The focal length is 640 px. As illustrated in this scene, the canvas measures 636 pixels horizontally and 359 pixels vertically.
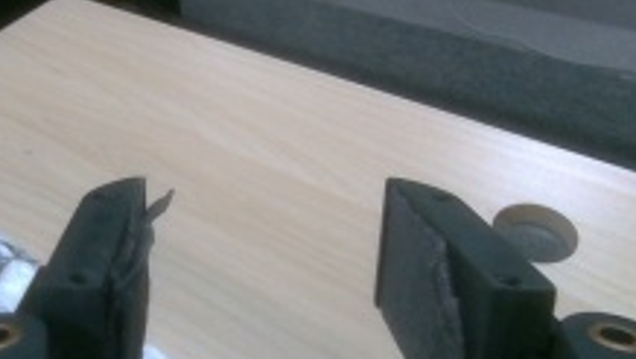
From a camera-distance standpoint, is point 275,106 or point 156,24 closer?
point 275,106

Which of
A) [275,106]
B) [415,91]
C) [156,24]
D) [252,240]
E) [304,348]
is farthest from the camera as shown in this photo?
[415,91]

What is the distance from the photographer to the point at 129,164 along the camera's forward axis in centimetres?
47.5

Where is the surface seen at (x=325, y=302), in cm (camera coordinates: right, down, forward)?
(0.3, 7.4, 38.8)

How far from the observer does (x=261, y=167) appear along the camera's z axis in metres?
0.47

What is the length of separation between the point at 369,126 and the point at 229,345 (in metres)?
0.21

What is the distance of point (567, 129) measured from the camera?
4.685 ft

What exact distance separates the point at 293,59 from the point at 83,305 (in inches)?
64.17

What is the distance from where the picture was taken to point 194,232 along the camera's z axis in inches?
16.84

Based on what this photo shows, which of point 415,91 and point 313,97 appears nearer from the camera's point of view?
point 313,97

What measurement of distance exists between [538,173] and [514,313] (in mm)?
412

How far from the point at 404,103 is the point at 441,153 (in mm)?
61

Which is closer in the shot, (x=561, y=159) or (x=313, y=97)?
(x=561, y=159)

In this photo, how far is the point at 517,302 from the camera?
71mm

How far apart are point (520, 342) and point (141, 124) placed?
1.540 ft

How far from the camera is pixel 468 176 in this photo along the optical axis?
0.46 meters

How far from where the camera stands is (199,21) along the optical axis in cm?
178.7

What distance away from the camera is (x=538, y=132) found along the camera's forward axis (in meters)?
1.42

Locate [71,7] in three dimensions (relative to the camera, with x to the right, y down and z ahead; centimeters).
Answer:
(-26.4, -18.6, 65.0)

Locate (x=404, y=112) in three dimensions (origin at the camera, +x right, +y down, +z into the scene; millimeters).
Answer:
(64, -52, 514)

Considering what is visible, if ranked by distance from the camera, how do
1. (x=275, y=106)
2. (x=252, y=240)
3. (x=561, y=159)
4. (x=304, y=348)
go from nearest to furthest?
(x=304, y=348), (x=252, y=240), (x=561, y=159), (x=275, y=106)

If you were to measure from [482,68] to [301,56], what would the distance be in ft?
1.44

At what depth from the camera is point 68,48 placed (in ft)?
1.94
